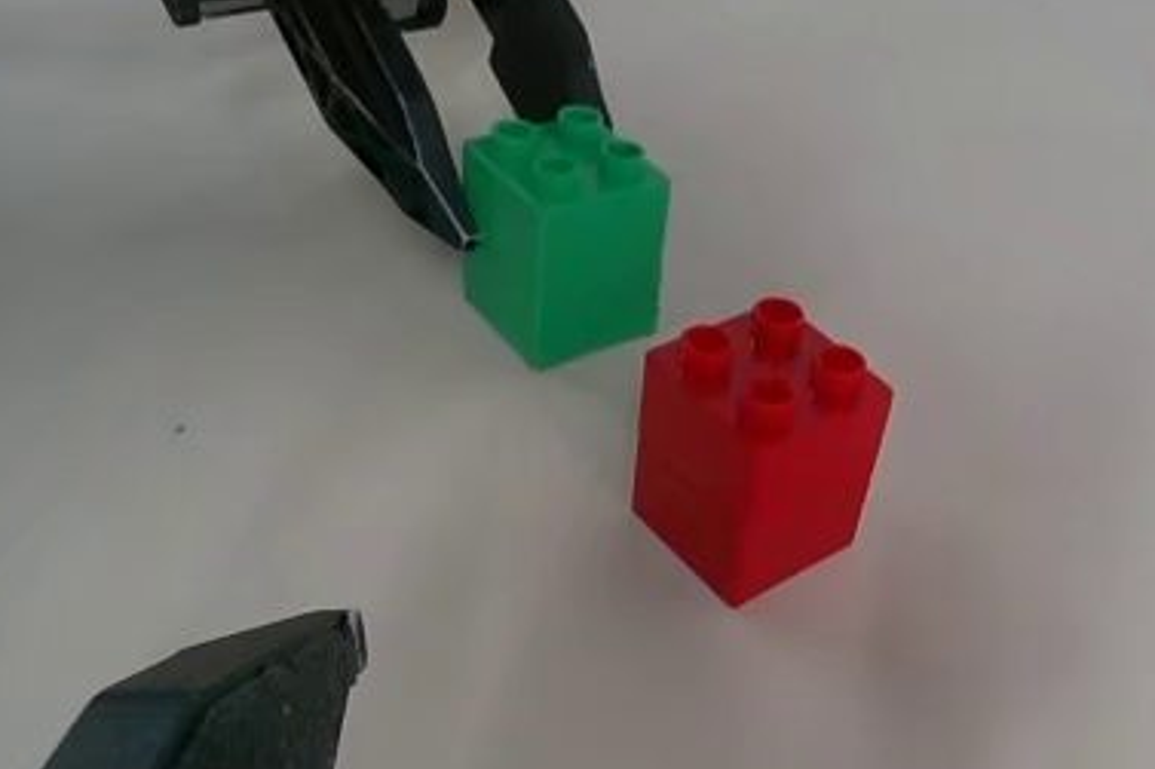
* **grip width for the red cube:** 5 cm
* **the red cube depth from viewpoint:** 20 cm
